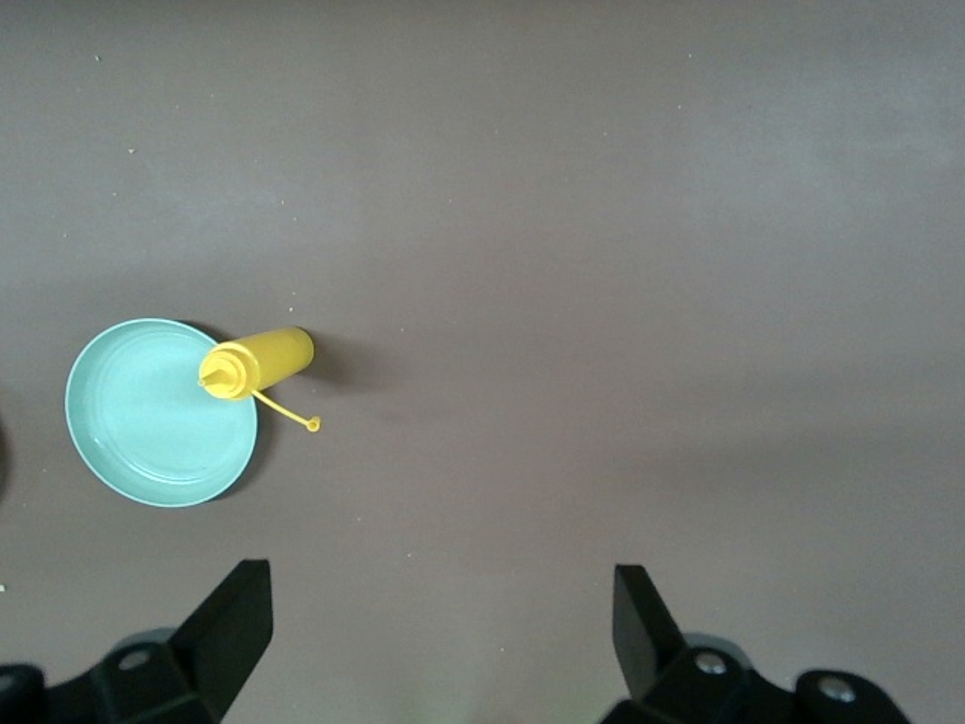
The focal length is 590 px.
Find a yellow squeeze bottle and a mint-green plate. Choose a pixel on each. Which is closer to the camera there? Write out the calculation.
Yellow squeeze bottle: pixel (246, 365), depth ≈ 46.6 cm
Mint-green plate: pixel (169, 444), depth ≈ 61.6 cm
Compare the depths: 46.6 < 61.6
Answer: yellow squeeze bottle
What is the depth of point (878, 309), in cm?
57.5
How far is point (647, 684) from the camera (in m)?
0.116
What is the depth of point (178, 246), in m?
0.587
